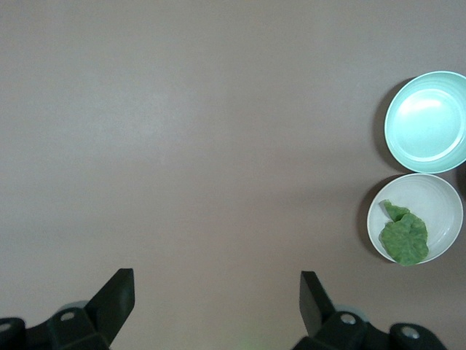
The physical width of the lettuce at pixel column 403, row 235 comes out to 9.9 cm.
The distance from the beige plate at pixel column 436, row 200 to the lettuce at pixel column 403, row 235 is 10.3 cm.
